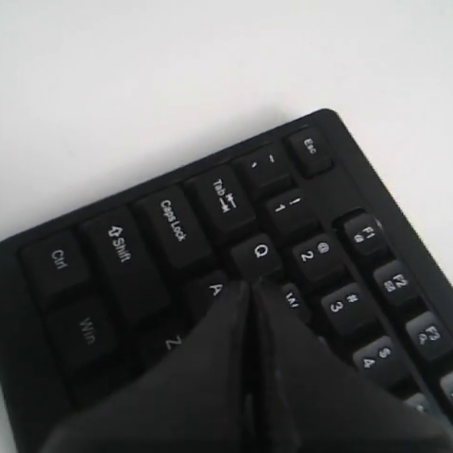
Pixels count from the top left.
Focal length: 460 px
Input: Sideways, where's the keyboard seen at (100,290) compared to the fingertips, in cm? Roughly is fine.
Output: Left: 5 cm
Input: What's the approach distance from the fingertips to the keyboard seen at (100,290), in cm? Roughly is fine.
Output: 3 cm
